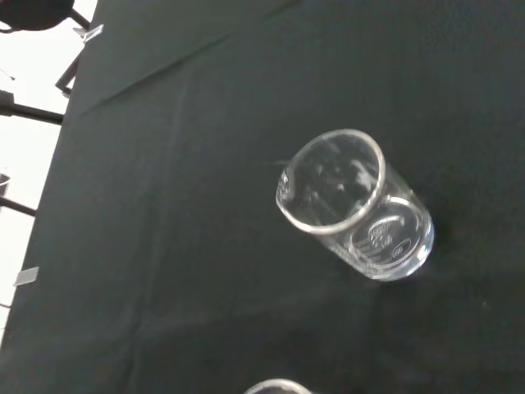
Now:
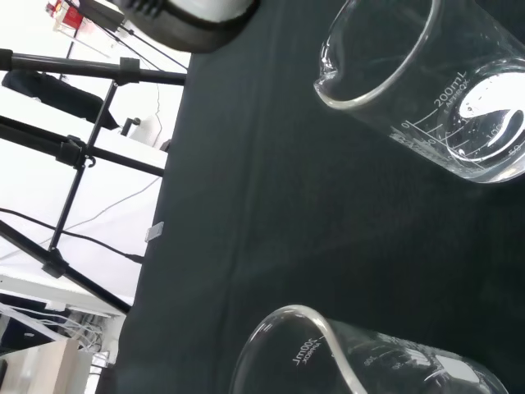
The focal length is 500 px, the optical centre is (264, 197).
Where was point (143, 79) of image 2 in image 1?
[16, 113]
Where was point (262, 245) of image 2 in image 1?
[172, 305]
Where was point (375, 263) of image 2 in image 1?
[289, 332]
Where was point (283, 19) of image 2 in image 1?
[188, 94]
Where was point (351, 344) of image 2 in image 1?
out of view
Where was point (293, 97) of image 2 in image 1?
[202, 171]
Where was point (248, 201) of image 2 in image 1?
[154, 261]
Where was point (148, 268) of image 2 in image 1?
[18, 314]
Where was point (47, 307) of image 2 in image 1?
out of view
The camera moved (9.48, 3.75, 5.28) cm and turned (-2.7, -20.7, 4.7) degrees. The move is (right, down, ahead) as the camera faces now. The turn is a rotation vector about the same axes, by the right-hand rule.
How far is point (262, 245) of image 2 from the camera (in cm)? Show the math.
Same point in image 1: (172, 305)
Lens distortion: small
Without the rotation = (172, 305) rotated by (2.7, 20.7, -4.7) degrees = (363, 280)
Parallax in x = 363 − 262 = 101 px
Pixels from centre = 363 − 264 = 99 px
Depth = (focal length × move right − pixels from centre × move ahead) / parallax = (500 × 9.48 − 99 × 5.28) / 101 = (4740 − 522.72) / 101 = 4217.28 / 101 = 41.8 cm
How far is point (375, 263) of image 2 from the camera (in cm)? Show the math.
Same point in image 1: (289, 332)
Lens distortion: small
Without the rotation = (289, 332) rotated by (2.7, 20.7, -4.7) degrees = (492, 308)
Parallax in x = 492 − 375 = 117 px
Pixels from centre = 492 − 264 = 228 px
Depth = (focal length × move right − pixels from centre × move ahead) / parallax = (500 × 9.48 − 228 × 5.28) / 117 = (4740 − 1203.84) / 117 = 3536.16 / 117 = 30.2 cm
